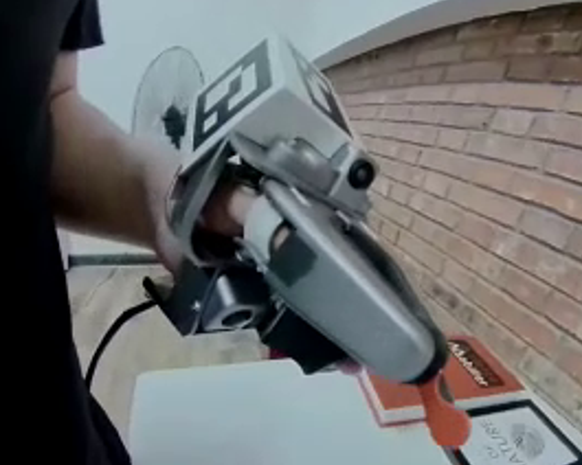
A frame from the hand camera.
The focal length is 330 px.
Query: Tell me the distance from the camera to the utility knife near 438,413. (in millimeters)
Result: 107 millimetres.
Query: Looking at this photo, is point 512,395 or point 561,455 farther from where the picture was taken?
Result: Point 512,395.
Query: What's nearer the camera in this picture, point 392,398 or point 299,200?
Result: Point 299,200.
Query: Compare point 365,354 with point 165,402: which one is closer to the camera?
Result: Point 365,354.
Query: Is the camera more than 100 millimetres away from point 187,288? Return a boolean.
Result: True
